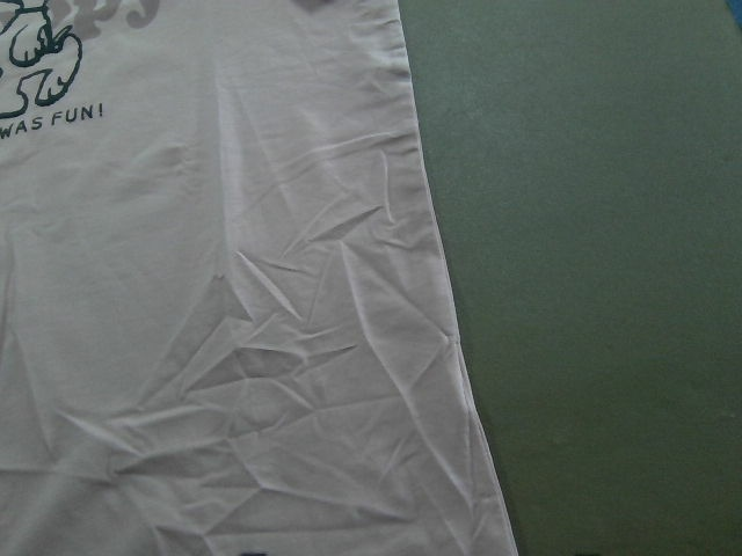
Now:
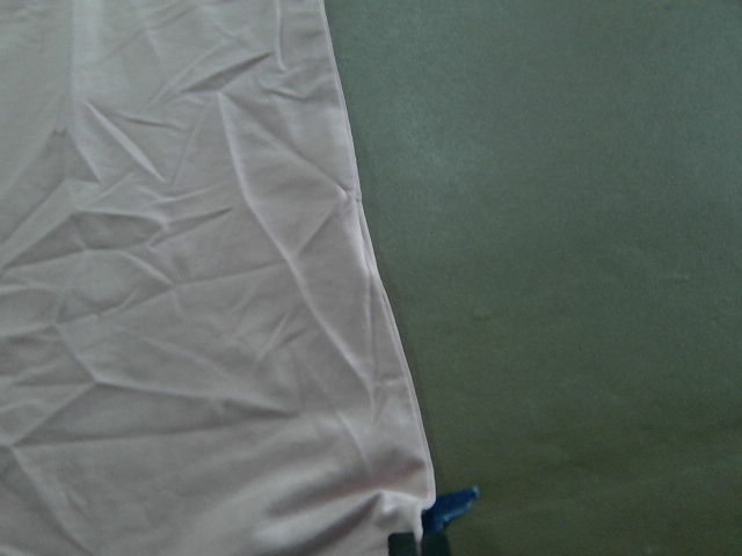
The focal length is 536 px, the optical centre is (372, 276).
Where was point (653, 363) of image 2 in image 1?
[701, 490]
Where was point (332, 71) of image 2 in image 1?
[432, 223]
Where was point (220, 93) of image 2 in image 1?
[342, 242]
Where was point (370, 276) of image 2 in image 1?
[468, 411]
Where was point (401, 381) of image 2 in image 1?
[494, 500]
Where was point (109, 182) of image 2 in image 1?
[260, 321]
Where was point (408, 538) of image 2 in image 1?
out of view
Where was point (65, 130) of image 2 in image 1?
[223, 276]
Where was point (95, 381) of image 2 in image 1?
[260, 487]
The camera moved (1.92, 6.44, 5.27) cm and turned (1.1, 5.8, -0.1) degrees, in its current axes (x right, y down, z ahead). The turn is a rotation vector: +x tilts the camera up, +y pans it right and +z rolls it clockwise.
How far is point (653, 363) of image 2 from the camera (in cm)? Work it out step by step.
In image 1: (701, 490)
Lens distortion: small
Without the rotation = (701, 490) rotated by (-1.1, -5.8, 0.1) degrees = (632, 491)
Disparity in y = 491 - 363 = 128 px
Pixels from centre = 491 - 276 = 215 px
Depth = (focal length × move down - pixels from centre × move ahead) / disparity = (536 × 6.44 - 215 × 5.27) / 128 = (3451.84 - 1133.05) / 128 = 2318.79 / 128 = 18.1 cm
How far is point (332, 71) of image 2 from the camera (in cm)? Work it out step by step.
In image 1: (432, 223)
Lens distortion: small
Without the rotation = (432, 223) rotated by (-1.1, -5.8, 0.1) degrees = (378, 234)
Disparity in y = 234 - 71 = 163 px
Pixels from centre = 234 - 276 = -42 px
Depth = (focal length × move down - pixels from centre × move ahead) / disparity = (536 × 6.44 - (-42) × 5.27) / 163 = (3451.84 - (-221.34)) / 163 = 3673.18 / 163 = 22.5 cm
